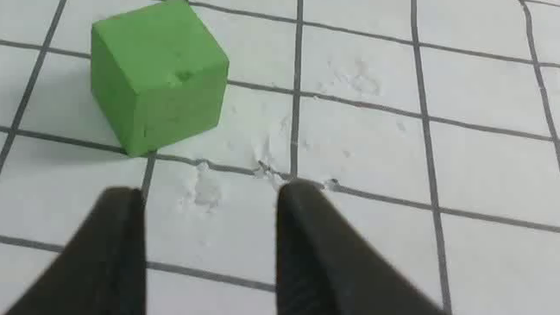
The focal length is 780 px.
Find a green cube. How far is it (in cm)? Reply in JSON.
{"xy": [159, 73], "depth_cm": 24.2}
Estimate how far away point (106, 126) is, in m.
0.267
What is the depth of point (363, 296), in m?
0.083
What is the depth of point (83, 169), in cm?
25.4
